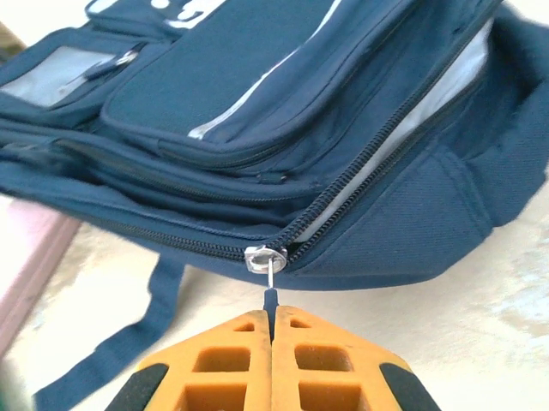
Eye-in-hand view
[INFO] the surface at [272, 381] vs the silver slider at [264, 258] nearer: The surface at [272, 381]
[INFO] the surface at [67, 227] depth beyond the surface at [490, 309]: 118 millimeters
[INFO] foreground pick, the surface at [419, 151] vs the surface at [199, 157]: The surface at [419, 151]
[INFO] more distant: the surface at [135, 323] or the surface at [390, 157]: The surface at [135, 323]
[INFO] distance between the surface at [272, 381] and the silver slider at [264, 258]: 50 millimeters
